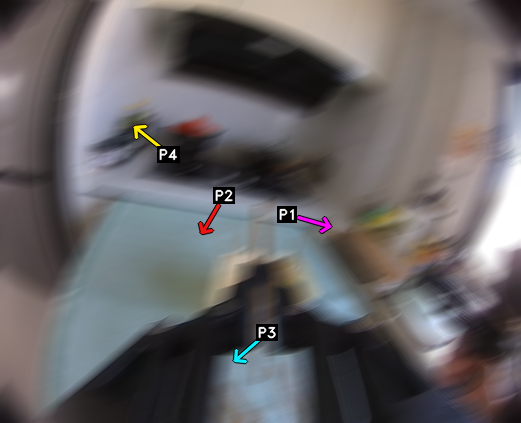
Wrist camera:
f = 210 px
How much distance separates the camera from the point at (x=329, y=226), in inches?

Looking through the camera, the point at (x=329, y=226) is about 33.5 inches away.

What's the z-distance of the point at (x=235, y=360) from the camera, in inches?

In camera coordinates, the point at (x=235, y=360) has a depth of 11.9 inches.

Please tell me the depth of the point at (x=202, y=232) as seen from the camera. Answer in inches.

The camera is separated from the point at (x=202, y=232) by 24.2 inches.

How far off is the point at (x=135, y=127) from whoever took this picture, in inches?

The distance between the lens and the point at (x=135, y=127) is 33.8 inches.

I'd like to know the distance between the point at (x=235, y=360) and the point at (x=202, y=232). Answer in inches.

The Euclidean distance from the point at (x=235, y=360) to the point at (x=202, y=232) measures 15.7 inches.

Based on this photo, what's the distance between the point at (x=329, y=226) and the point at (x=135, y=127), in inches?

The Euclidean distance from the point at (x=329, y=226) to the point at (x=135, y=127) measures 42.1 inches.

